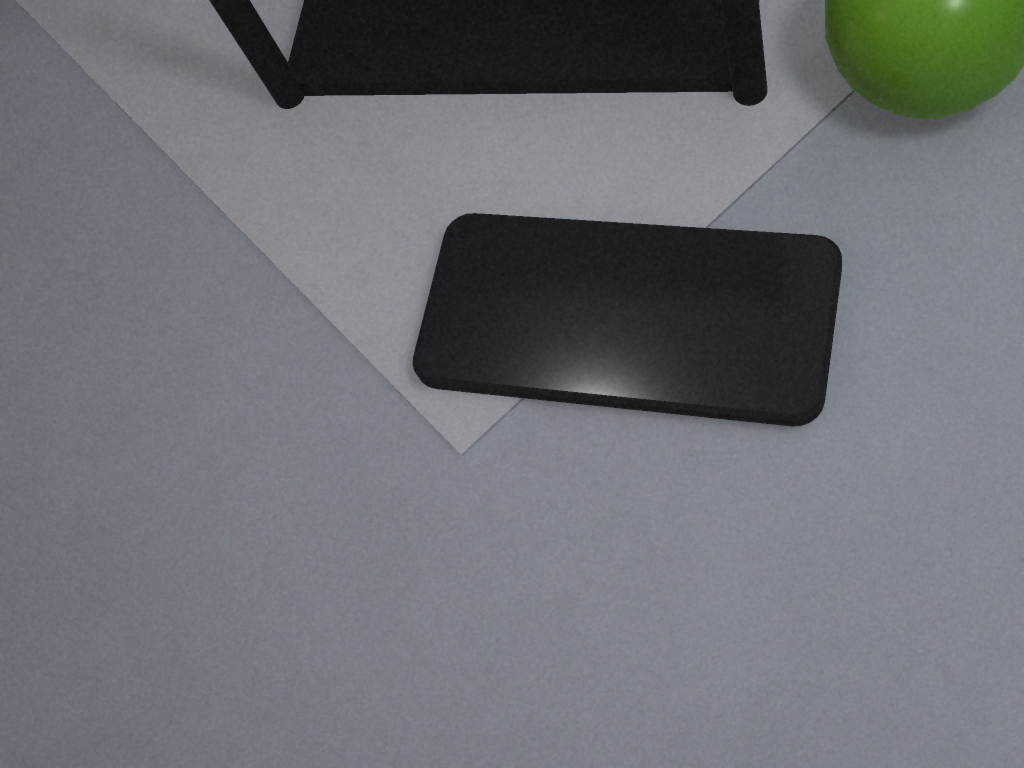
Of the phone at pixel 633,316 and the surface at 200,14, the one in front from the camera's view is the phone at pixel 633,316.
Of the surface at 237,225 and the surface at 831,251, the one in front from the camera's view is the surface at 831,251.
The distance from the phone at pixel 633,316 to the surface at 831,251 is 0.08 meters.
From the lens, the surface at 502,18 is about 0.57 meters away.
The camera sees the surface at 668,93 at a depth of 0.55 meters.
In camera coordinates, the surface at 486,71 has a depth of 0.56 meters.
